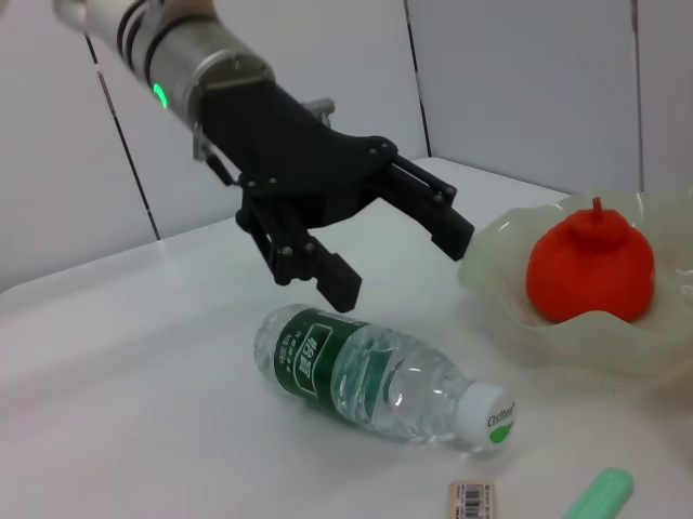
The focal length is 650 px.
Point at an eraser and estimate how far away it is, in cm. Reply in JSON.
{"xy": [473, 503], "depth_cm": 31.3}
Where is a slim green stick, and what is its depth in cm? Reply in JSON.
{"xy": [601, 498], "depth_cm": 30.6}
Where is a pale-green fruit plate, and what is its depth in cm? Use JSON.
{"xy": [509, 314], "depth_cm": 38.3}
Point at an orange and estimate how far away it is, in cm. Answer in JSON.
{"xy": [590, 265], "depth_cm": 43.5}
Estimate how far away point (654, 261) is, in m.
0.451
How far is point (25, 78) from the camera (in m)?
0.719
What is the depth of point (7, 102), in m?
0.719
